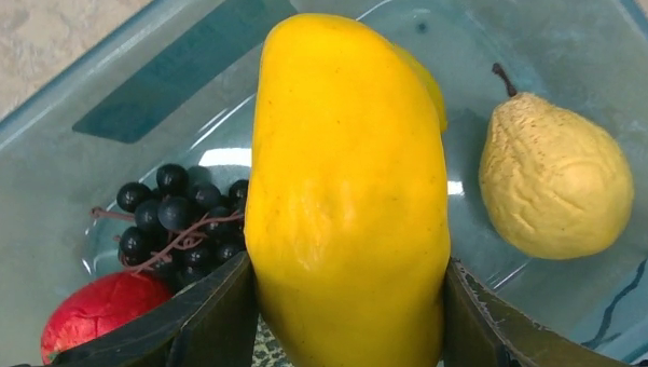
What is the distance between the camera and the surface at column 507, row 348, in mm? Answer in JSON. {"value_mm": 74}
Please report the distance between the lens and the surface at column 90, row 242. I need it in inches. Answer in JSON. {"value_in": 12.6}
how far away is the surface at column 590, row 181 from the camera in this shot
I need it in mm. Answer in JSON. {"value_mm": 195}
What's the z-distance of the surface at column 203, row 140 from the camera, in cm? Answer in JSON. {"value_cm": 30.1}
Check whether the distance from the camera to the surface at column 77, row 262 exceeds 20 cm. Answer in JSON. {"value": true}
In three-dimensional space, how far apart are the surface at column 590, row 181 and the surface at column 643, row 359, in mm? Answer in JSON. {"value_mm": 82}
